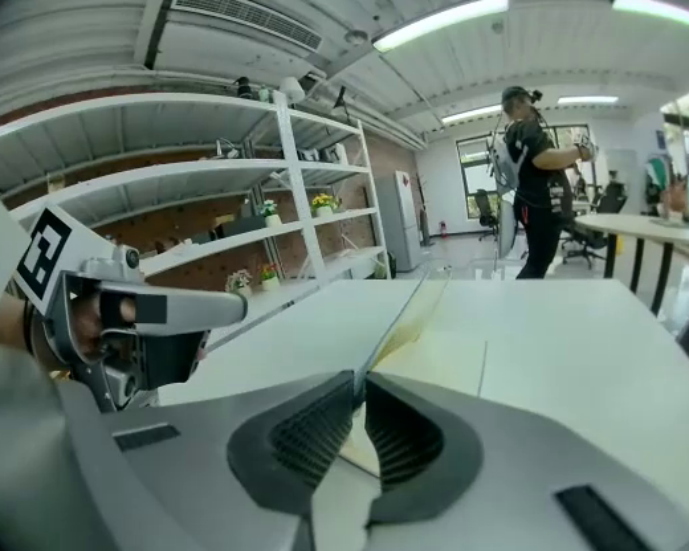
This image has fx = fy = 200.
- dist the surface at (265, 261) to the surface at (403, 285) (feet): 5
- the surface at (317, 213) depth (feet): 5
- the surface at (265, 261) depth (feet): 6
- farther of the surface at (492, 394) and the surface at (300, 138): surface at (300, 138)
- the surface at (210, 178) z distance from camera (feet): 3
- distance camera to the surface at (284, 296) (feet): 4
